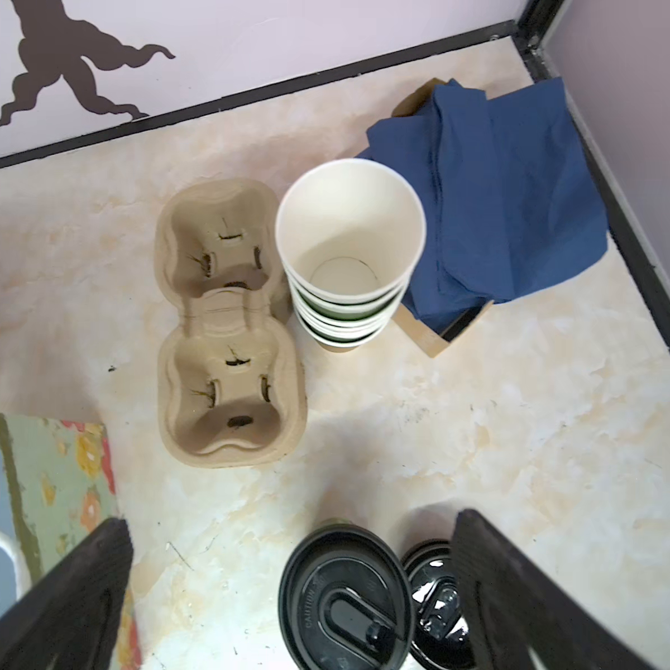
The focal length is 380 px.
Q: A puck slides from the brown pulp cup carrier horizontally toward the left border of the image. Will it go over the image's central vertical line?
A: no
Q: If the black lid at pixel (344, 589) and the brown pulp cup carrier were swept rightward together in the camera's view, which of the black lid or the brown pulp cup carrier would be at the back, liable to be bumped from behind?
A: the brown pulp cup carrier
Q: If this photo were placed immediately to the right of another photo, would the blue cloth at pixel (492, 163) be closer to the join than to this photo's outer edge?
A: no
